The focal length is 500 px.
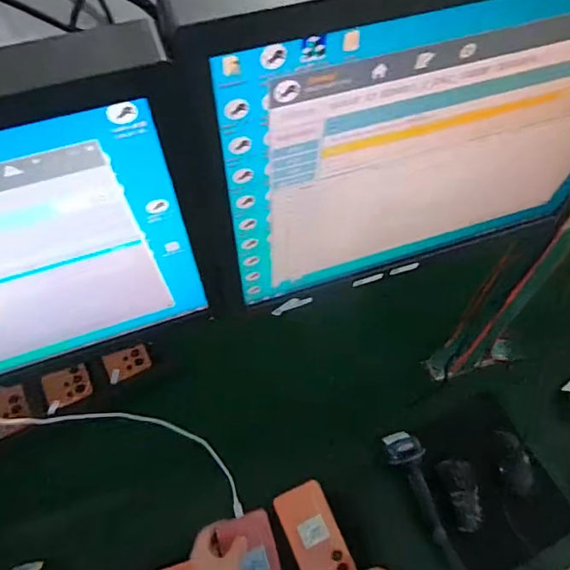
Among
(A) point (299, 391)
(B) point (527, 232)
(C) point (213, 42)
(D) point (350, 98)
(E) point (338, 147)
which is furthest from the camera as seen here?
(A) point (299, 391)

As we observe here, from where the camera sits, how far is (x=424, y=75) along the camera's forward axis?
28.4cm

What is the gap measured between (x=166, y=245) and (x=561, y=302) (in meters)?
0.79

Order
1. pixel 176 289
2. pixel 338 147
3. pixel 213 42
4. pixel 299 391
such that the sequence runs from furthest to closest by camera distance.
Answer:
pixel 299 391, pixel 176 289, pixel 338 147, pixel 213 42

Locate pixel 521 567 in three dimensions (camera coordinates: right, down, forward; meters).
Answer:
(0.356, 0.425, 0.709)

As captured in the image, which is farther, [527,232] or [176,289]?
[527,232]

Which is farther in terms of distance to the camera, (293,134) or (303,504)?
(303,504)

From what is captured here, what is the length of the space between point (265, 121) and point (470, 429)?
689 mm

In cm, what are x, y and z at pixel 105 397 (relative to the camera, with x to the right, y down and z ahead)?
(-32.5, 20.5, 90.2)

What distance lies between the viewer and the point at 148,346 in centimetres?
92.6

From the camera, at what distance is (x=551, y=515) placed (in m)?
0.74

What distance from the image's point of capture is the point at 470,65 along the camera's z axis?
0.948 ft

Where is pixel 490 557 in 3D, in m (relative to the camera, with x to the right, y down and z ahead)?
(0.311, 0.413, 0.715)

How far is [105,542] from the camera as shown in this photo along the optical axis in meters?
0.74

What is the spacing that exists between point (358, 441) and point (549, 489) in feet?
1.02

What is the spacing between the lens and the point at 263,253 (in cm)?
39.7

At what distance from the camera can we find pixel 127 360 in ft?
3.00

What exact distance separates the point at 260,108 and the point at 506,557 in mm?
761

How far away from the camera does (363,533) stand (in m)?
0.74

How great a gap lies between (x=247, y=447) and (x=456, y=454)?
1.156 feet

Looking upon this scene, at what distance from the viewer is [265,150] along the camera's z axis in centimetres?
29.4

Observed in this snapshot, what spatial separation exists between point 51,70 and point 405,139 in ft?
0.70

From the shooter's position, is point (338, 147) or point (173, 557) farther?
point (173, 557)
